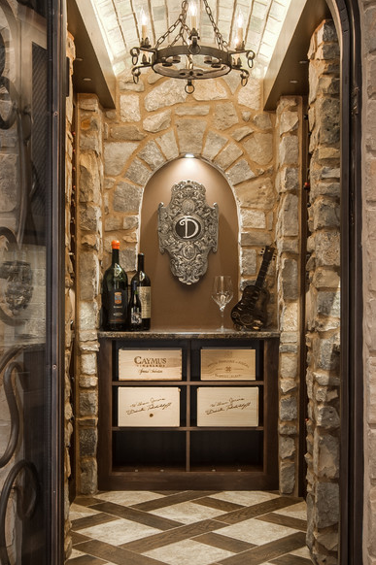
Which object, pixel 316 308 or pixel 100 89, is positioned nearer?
pixel 316 308

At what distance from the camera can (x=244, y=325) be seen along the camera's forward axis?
4531 mm

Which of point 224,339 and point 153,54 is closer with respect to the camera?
point 153,54

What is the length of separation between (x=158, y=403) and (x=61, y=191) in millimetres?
2845

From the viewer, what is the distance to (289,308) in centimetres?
427

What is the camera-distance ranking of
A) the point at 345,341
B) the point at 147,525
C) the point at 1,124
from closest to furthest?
the point at 1,124
the point at 345,341
the point at 147,525

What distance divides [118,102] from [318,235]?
2.05 metres

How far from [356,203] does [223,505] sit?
8.91 feet

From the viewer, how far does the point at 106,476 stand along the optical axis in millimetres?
4354

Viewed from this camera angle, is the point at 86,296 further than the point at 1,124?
Yes

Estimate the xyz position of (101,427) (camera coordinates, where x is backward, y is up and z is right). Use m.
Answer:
(-4.29, -0.85, -0.50)

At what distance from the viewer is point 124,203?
15.6 ft

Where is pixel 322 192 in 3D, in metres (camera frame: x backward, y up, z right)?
(-3.18, 0.38, 0.57)

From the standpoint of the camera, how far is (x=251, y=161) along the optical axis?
4.77 metres

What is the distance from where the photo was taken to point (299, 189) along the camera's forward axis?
424 centimetres

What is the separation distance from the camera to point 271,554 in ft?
10.9

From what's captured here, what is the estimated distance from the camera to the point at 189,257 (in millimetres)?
4799

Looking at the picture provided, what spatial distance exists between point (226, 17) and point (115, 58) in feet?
2.47

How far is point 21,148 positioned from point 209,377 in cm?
300

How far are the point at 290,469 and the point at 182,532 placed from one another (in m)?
0.90

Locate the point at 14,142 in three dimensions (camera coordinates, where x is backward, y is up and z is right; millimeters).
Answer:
(-1531, 289, -358)

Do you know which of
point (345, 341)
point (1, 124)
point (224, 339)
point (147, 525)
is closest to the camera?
point (1, 124)

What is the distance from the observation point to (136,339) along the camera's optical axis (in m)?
4.37
